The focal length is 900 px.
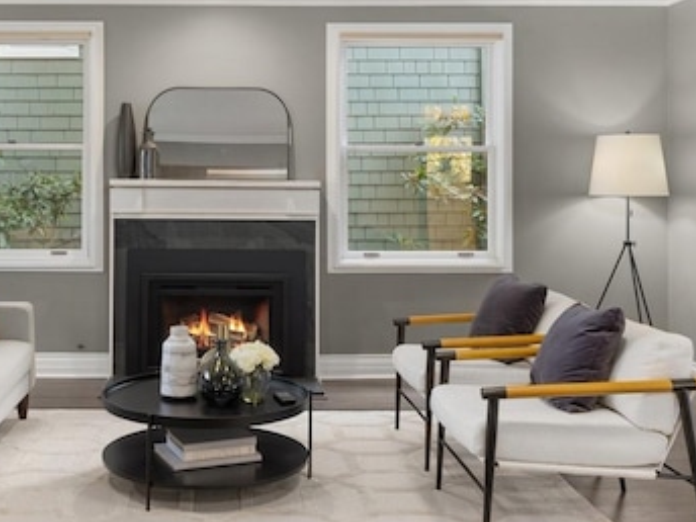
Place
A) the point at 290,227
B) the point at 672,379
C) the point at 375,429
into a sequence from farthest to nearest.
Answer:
the point at 290,227 → the point at 375,429 → the point at 672,379

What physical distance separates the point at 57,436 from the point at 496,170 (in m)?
3.27

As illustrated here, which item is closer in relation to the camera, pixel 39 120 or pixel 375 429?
pixel 375 429

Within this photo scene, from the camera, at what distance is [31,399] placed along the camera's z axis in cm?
503

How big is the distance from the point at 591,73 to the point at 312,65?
1.80m

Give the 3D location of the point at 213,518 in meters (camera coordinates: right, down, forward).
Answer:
(-0.50, 0.95, 3.37)

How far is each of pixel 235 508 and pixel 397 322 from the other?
148 centimetres

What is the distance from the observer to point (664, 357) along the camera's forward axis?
3.26 meters

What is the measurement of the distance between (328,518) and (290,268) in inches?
95.0

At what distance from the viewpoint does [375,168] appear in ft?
19.8

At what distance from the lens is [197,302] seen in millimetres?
5668

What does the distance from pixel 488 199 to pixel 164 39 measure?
7.77 feet

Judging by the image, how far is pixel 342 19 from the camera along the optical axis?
5.79 m

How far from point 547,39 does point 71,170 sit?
127 inches

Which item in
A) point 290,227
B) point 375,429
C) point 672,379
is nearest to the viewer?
point 672,379

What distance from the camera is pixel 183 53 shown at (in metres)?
5.69

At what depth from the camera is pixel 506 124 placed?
5.93 m

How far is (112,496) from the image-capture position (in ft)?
11.6

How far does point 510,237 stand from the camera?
19.6 feet

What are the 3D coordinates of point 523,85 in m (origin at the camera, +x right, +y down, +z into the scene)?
(1.12, -1.13, 5.95)

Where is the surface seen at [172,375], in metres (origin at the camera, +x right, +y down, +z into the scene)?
(-0.70, 0.46, 3.59)

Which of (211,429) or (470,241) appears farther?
(470,241)

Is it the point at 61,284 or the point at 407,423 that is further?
the point at 61,284
